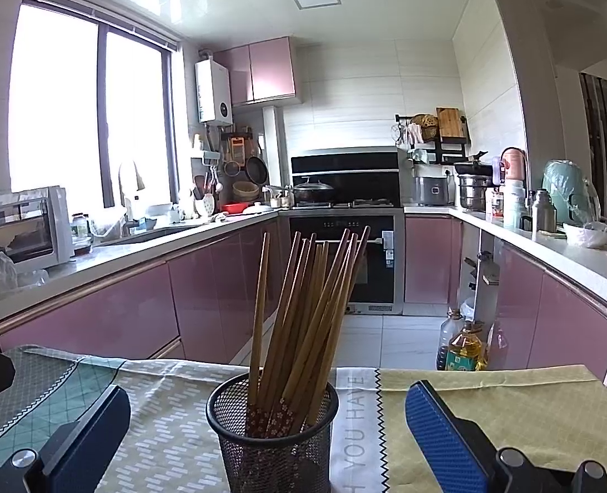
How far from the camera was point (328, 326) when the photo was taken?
0.24m

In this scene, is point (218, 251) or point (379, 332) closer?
point (218, 251)

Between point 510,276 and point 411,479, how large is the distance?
1.10 m

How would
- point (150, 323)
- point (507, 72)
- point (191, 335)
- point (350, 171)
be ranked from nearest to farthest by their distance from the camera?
point (150, 323) < point (191, 335) < point (507, 72) < point (350, 171)

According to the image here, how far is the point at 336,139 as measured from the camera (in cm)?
283.6

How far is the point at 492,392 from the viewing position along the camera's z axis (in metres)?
0.33

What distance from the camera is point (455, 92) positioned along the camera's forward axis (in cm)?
253.5

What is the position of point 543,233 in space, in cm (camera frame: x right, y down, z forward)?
(83.7, -7.7, 97.3)

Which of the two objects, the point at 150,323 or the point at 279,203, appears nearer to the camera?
the point at 150,323

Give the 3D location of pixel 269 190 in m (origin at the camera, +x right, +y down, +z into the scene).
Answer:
(-0.276, -0.473, 2.821)

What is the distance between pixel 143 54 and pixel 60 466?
2643 mm

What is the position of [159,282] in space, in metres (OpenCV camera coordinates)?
(-0.509, 0.119, 1.126)

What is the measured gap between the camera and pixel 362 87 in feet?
8.88

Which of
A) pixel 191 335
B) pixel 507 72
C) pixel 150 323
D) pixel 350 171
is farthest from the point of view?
pixel 350 171

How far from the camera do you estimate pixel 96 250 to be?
1.18 meters

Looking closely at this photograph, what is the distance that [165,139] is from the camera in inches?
90.83

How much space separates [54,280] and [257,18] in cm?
232.7

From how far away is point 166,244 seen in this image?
1.18 m

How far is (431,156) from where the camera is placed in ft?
8.61

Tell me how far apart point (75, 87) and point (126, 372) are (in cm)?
175.3

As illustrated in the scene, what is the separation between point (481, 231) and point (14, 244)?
1.88m

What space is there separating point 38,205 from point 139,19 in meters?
1.72

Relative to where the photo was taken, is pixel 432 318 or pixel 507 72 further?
pixel 432 318
